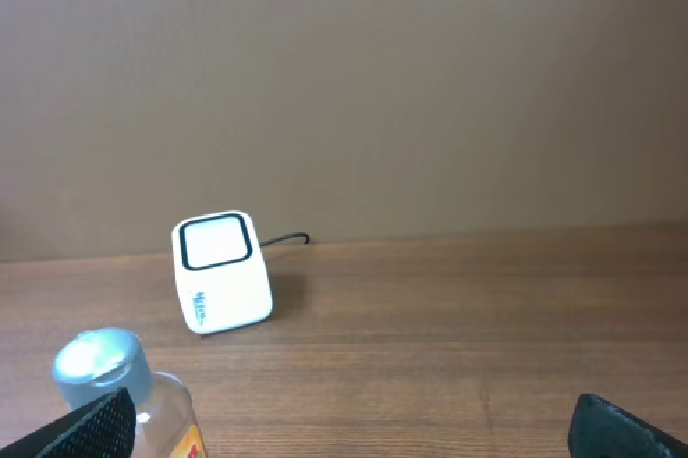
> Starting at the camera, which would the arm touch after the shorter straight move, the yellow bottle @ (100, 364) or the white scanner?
the yellow bottle
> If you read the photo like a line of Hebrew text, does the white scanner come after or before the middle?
after
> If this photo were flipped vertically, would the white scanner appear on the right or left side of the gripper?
left
